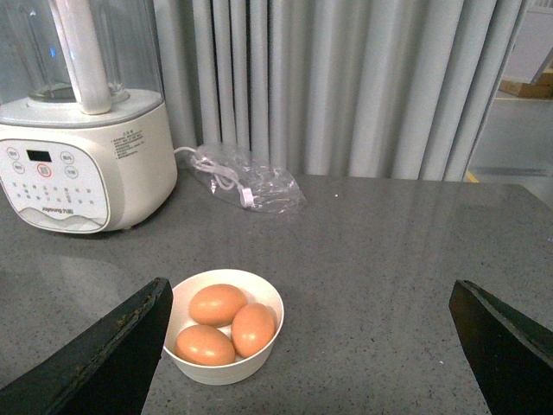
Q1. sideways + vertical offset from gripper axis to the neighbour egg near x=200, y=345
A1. left 7.4cm, down 18.0cm

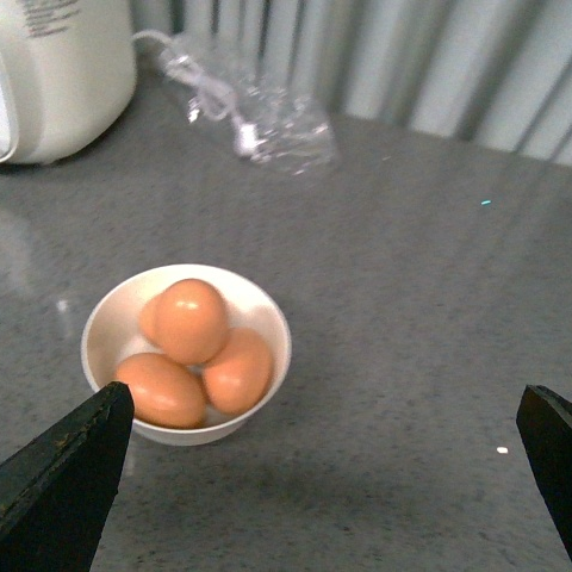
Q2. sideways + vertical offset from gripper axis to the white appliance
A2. left 20.4cm, up 3.2cm

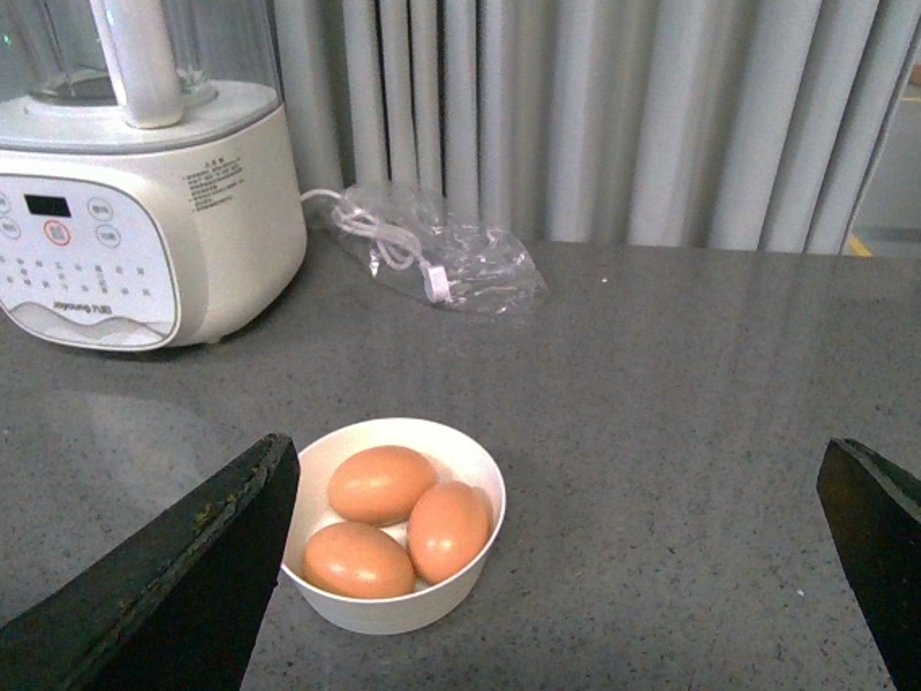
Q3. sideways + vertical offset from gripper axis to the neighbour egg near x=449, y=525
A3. left 3.1cm, down 18.0cm

